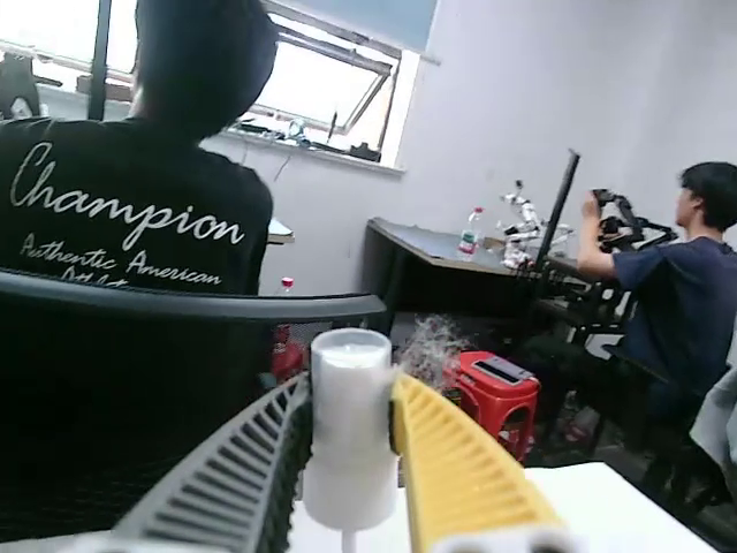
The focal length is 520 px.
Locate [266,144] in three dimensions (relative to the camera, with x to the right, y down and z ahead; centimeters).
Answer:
(-43.0, -55.3, 215.5)

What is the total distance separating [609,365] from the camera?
67.81 inches

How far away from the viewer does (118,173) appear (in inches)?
26.36

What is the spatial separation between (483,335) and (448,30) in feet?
4.474

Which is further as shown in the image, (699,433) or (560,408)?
(560,408)

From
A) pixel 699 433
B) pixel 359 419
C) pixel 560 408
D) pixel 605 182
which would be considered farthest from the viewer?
pixel 605 182

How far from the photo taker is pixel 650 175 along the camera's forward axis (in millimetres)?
2828

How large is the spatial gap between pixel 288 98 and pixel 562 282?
132.7 cm

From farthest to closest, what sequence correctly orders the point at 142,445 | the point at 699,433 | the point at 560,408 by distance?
1. the point at 560,408
2. the point at 699,433
3. the point at 142,445

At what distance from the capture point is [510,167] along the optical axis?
263.7 centimetres

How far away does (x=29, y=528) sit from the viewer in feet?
1.588

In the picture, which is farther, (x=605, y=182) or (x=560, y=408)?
(x=605, y=182)

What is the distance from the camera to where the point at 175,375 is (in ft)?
1.950

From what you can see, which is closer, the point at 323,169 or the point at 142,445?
the point at 142,445

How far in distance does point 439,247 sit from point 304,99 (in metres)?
0.837

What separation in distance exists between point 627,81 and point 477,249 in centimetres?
133.5

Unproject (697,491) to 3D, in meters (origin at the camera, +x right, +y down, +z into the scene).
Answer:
(0.966, 0.630, 1.532)

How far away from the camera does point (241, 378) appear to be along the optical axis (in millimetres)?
649

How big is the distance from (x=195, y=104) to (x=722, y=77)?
9.149 ft

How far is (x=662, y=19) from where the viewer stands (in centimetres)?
270.7

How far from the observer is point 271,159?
2183 mm

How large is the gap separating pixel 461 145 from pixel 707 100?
127.8 centimetres

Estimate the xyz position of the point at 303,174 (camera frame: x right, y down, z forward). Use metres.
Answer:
(-0.291, -0.450, 2.259)
